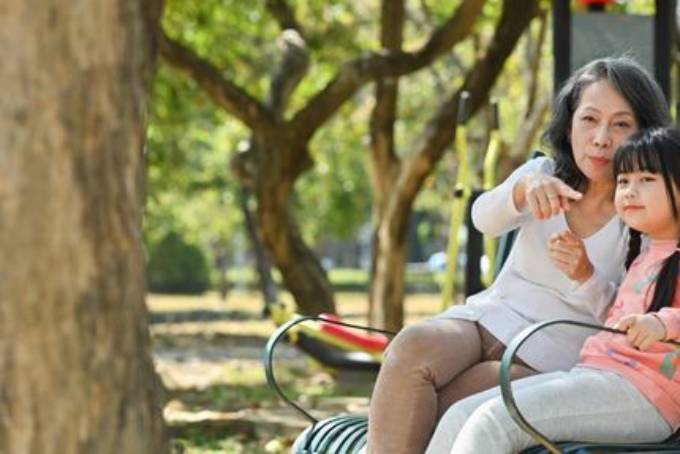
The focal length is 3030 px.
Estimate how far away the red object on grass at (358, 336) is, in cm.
1534.7
